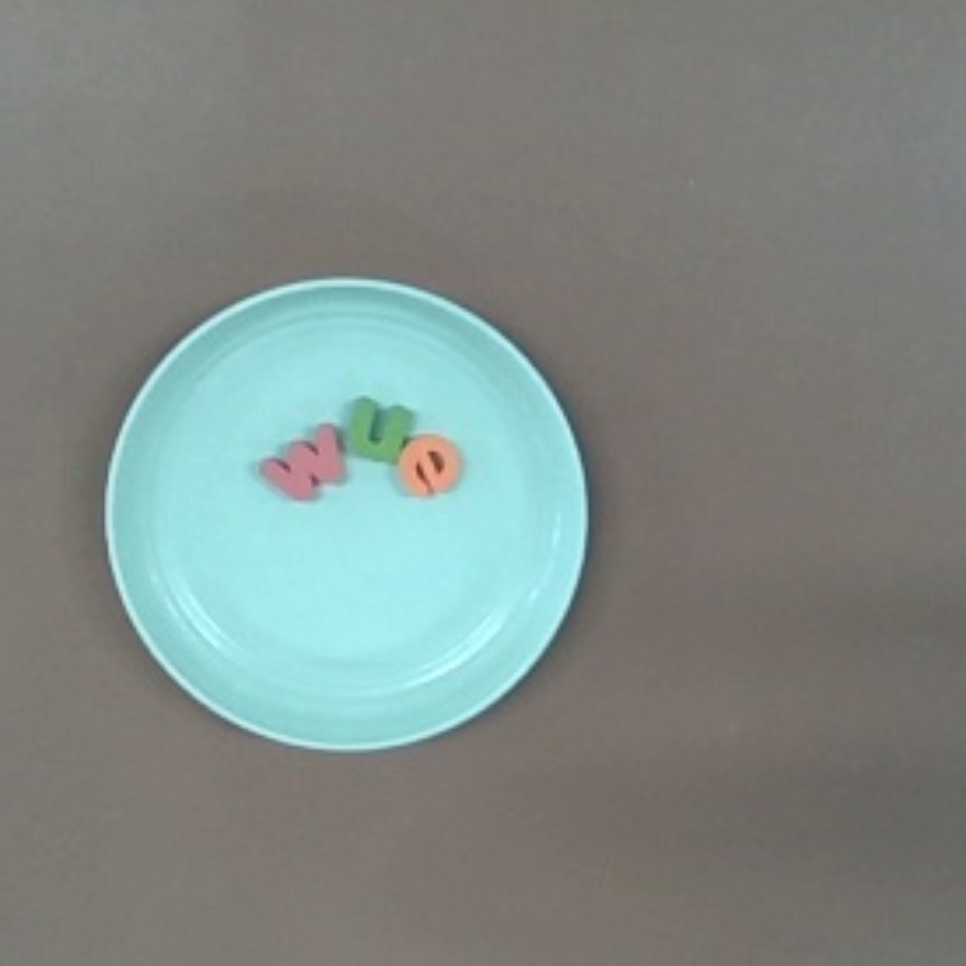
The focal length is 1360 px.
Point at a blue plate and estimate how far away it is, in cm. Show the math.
Position in the image: (362, 614)
Edges: (106, 514), (586, 514)
Size in the image = 586 − 106 = 480 px
Real size ≈ 19.8 cm
Depth = focal length × real size ÷ size in the image = 1360 × 19.8 ÷ 480 = 56.1 cm
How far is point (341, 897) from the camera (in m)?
0.63
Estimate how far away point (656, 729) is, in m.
0.61
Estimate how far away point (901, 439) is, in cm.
57.3
